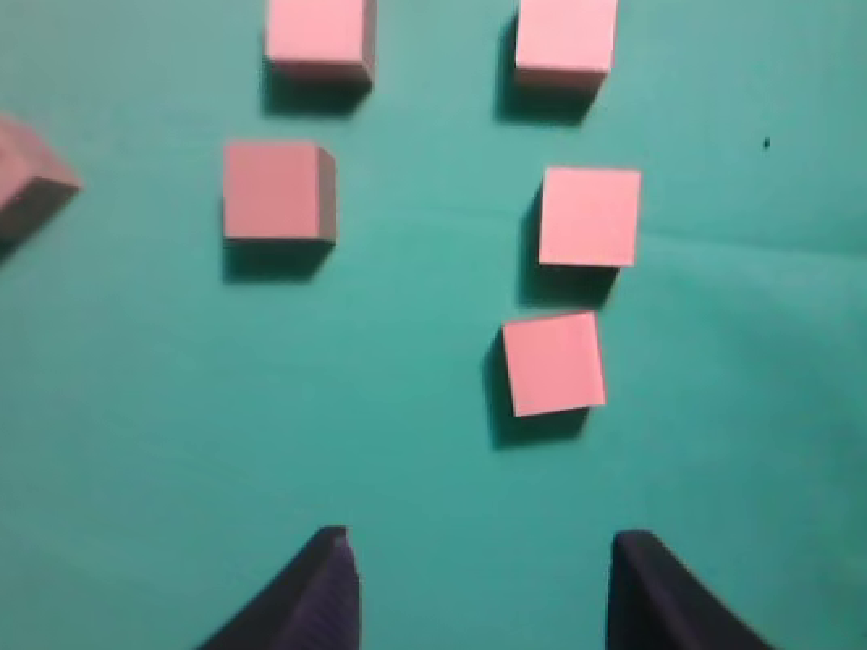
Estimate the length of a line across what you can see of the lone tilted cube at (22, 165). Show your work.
Actual span ≈ 3.8 cm
Opposite edges: (22, 125), (22, 238)
Span in pixels = 238 - 125 = 113 px
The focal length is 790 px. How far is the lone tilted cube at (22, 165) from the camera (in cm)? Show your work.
Depth = focal length × actual span / span in pixels = 790 × 3.8 / 113 = 26.6 cm
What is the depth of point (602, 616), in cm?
28.2
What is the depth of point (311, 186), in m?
0.249
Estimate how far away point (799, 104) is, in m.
0.273
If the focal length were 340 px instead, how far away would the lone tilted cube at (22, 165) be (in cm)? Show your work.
Depth = focal length × actual span / span in pixels = 340 × 3.8 / 113 = 11.4 cm
